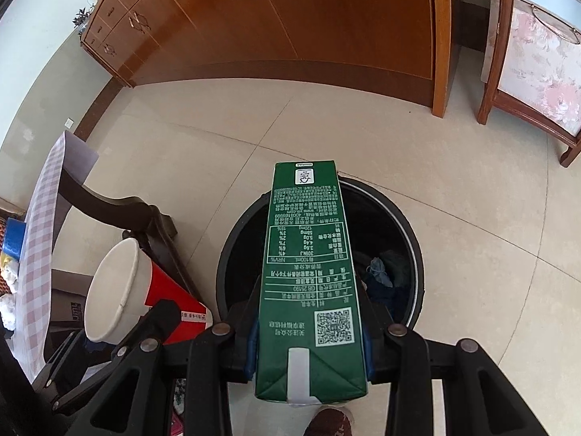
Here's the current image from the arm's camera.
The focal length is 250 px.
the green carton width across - 1.5 inches
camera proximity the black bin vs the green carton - The green carton
